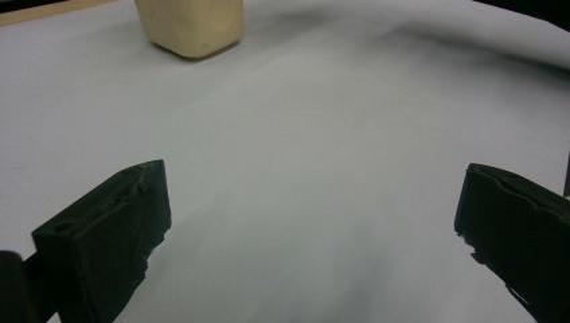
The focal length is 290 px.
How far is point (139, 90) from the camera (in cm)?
24.5
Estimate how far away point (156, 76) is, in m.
0.26
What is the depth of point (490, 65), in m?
0.33
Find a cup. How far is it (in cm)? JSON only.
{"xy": [190, 24], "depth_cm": 25.5}
